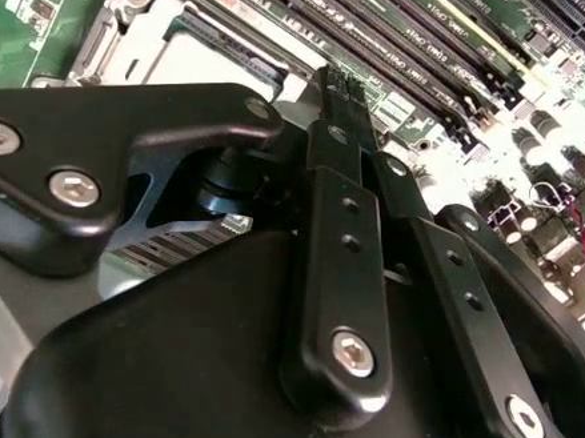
Quick one: depth of the surface at (572, 349)? Measure in m.
=> 0.100 metres
From where the camera stands, is the surface at (31, 16) or the surface at (551, 269) closer?
=> The surface at (31, 16)
Please give distance of the surface at (572, 349) from the surface at (88, 145). Measure in m.
=> 0.094 metres
Estimate depth: the surface at (548, 204). Measure in m.
=> 0.207 metres
Report the depth value at the surface at (88, 145). Measure in m.
=> 0.082 metres
